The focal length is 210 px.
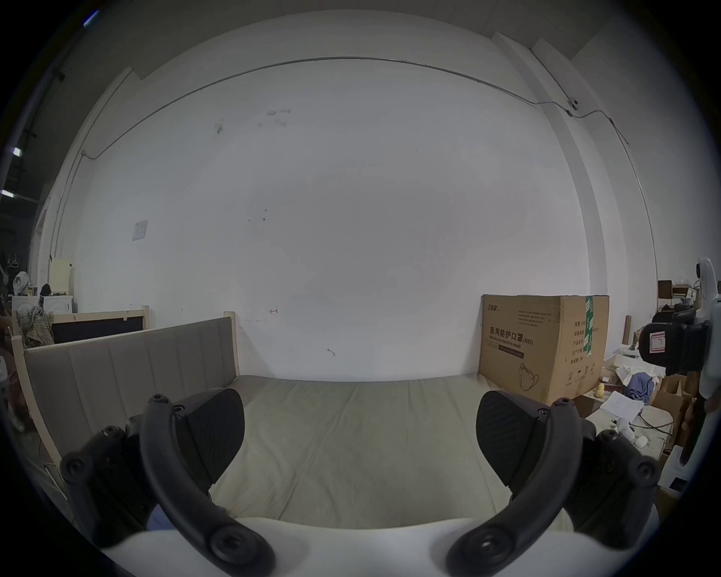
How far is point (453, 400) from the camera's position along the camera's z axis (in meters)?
0.851

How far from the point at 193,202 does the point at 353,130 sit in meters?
1.257

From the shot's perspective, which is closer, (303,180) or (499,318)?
(499,318)

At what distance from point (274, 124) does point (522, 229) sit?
197.5 cm

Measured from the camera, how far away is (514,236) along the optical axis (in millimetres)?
1214

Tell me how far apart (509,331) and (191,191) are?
7.455 ft

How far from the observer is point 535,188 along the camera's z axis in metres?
1.219

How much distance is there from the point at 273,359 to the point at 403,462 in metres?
0.938

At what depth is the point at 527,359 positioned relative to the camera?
0.764 metres

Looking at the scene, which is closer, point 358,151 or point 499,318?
point 499,318

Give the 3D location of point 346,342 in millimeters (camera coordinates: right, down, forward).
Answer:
(-82, 300, 1176)

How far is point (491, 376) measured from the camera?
1.037 m

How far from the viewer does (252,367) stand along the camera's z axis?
3.779 ft

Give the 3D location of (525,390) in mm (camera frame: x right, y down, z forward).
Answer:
(773, 474, 736)

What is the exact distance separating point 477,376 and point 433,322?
0.449 meters

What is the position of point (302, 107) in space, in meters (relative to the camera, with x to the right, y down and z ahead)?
(-0.450, -1.397, 1.202)

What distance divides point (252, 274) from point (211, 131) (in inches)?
54.52

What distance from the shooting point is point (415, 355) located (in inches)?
46.75

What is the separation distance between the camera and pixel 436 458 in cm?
48.7

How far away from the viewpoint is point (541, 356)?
0.675m
